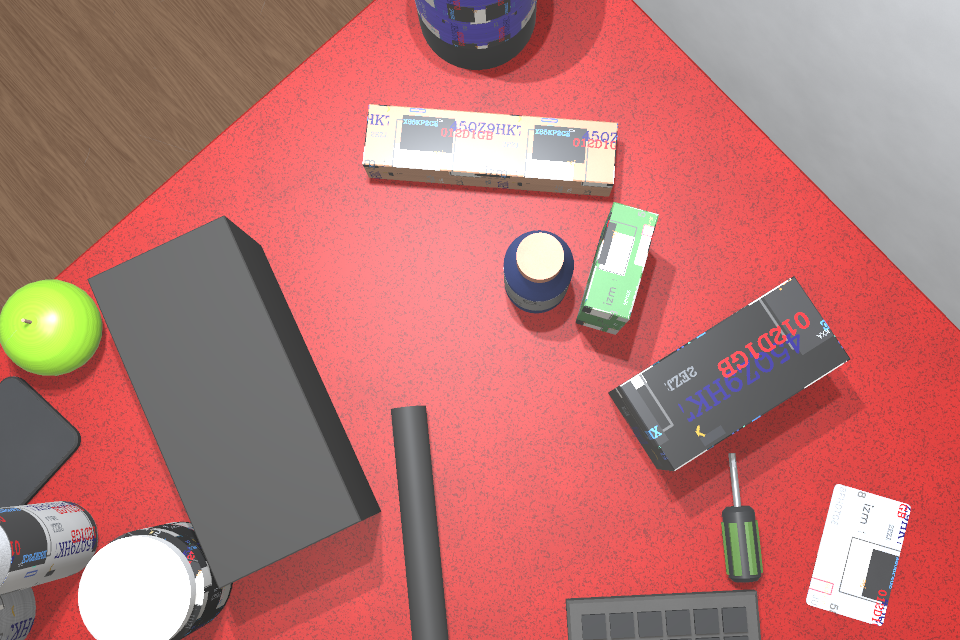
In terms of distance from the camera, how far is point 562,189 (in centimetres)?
73.0

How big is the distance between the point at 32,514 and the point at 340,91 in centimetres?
36.3

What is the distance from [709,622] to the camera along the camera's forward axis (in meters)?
0.683

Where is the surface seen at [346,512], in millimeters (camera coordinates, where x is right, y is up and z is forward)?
(-82, -118, 619)

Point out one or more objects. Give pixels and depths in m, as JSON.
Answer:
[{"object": "jar", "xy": [150, 586], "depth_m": 0.621}, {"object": "bottle", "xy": [537, 271], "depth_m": 0.635}]

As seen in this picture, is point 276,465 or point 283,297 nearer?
point 276,465

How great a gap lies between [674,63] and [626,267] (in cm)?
19.7

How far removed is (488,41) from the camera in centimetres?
70.4

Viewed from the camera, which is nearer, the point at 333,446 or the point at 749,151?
the point at 333,446

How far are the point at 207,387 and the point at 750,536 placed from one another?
0.371 metres

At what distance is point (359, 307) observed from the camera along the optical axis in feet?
2.410

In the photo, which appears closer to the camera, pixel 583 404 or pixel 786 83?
pixel 583 404

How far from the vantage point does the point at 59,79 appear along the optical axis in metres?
1.740

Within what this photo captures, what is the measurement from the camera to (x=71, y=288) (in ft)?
2.294

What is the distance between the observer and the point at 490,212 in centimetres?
74.1

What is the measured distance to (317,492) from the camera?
0.621m

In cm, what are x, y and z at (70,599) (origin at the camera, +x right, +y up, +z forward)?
(-28.9, -19.7, 71.4)

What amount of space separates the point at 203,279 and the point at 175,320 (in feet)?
0.102
